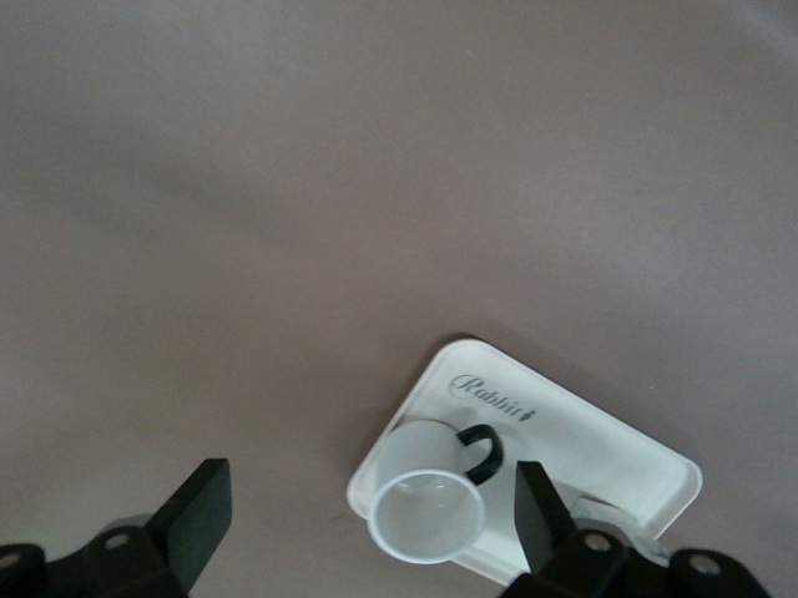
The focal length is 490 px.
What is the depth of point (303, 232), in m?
0.410
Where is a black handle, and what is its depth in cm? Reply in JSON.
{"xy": [478, 432], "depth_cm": 43.9}
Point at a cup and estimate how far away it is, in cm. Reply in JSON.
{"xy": [428, 505], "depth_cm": 46.2}
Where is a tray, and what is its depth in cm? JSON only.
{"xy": [594, 455], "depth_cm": 47.6}
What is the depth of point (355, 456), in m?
0.477
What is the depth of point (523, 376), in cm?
44.8
